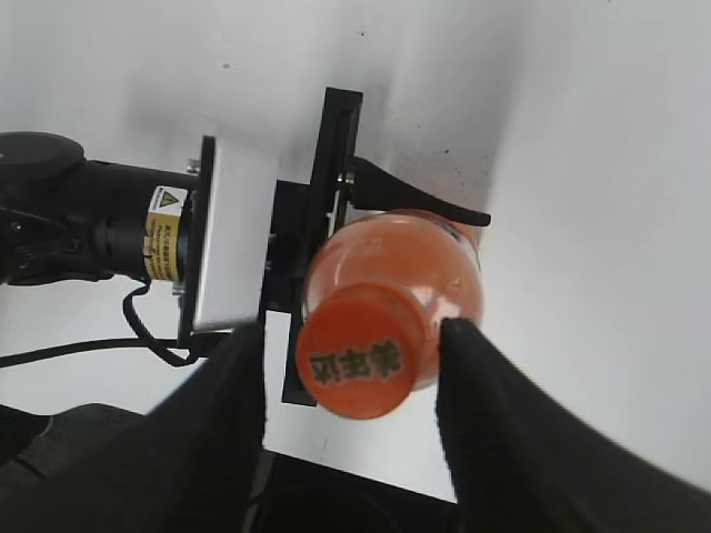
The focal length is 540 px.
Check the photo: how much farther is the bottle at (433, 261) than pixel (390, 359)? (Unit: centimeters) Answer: 3.6
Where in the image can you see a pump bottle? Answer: Not in frame.
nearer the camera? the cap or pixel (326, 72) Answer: cap
